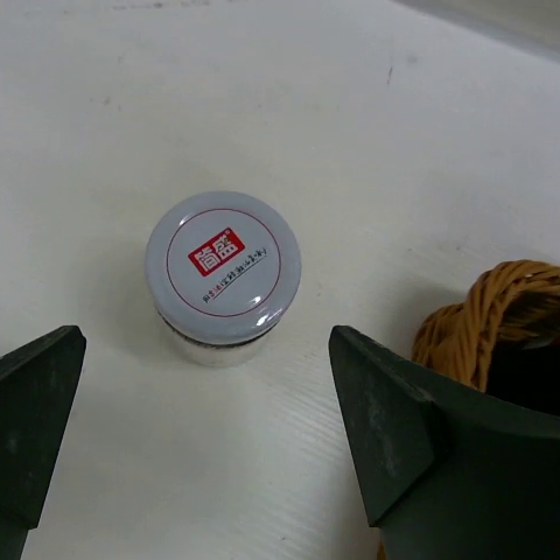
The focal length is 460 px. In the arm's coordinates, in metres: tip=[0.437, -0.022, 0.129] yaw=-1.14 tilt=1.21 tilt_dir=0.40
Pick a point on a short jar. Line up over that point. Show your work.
Short jar: pixel (223, 261)
Spot straight below the gripper: (195, 379)
Error right in the image: about 0.007 m
Error up in the image: about 0.033 m
Image right, in the arm's axes = (cos(yaw), sin(yaw)) = (cos(-1.14), sin(-1.14)) = (0.418, -0.909)
Image up, in the arm's axes = (-sin(yaw), cos(yaw)) = (0.909, 0.418)
Move = error right * image right + error up * image up = 0.007 * (0.418, -0.909) + 0.033 * (0.909, 0.418) = (0.033, 0.007) m
Goal = tip + move = (0.437, -0.022) + (0.033, 0.007) = (0.470, -0.015) m
Distance to move = sqrt(0.033^2 + 0.007^2) = 0.034 m
Lined up before the move (within 0.02 m)? 0.034 >= 0.02, so no
